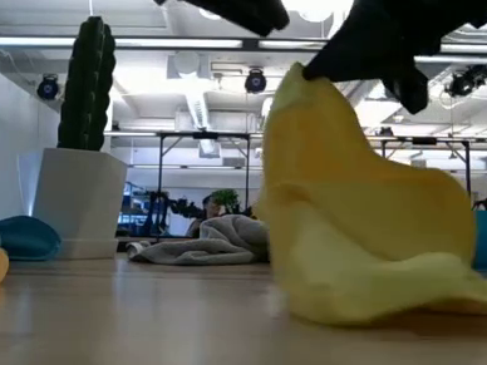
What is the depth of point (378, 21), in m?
0.31
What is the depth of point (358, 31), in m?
0.33
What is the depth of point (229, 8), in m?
0.32
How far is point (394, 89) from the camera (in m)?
0.41
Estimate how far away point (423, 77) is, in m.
0.36
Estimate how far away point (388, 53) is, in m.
0.33
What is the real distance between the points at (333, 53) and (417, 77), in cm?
9.2
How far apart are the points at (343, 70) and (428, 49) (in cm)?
6.9
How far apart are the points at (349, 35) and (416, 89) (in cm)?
8.3
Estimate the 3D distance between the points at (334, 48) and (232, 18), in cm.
8.6
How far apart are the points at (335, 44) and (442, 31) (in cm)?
8.1
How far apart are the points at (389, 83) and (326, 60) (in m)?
0.12
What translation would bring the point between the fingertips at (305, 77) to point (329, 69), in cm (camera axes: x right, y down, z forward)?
1.7, -0.2, -1.3
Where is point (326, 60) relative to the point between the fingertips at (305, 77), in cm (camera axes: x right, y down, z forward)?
1.5, -0.9, -1.5
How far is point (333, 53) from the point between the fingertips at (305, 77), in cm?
2.9
